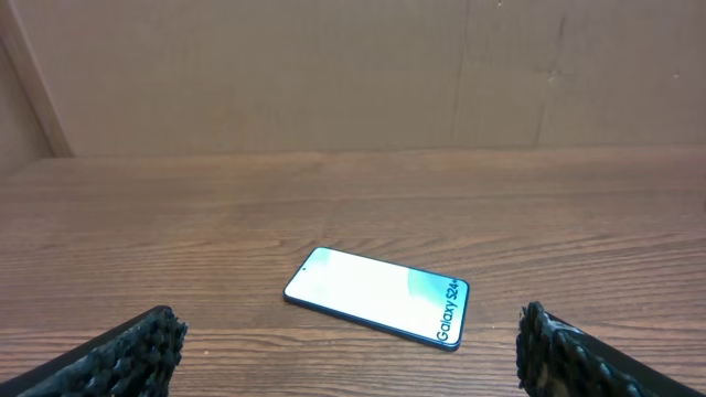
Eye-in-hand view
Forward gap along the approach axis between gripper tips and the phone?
17cm
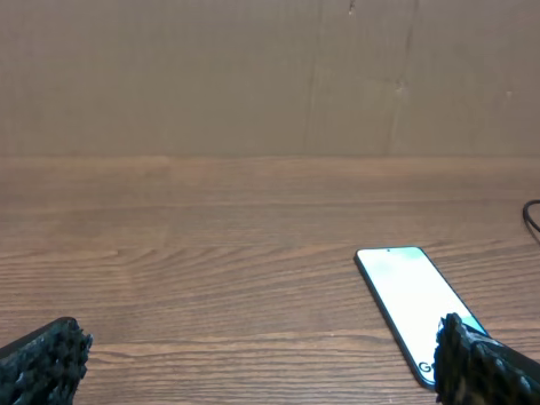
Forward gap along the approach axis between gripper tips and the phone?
20cm
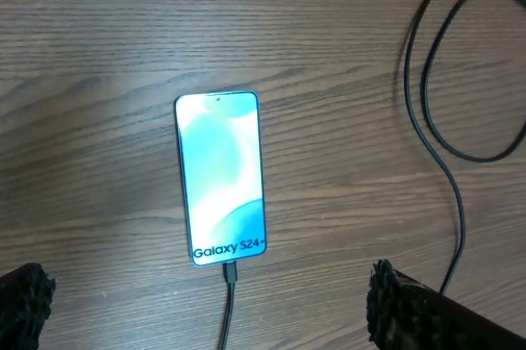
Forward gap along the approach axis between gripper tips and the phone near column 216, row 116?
22cm
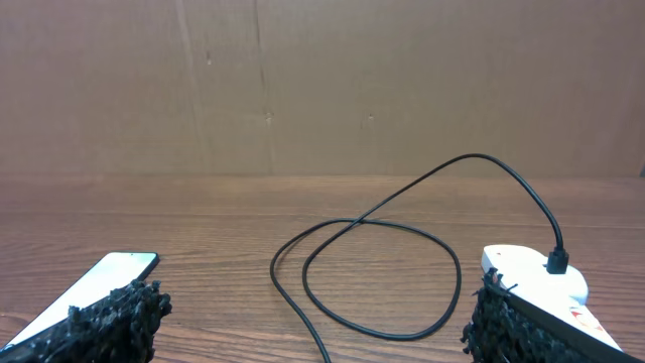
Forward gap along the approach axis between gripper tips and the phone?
25cm
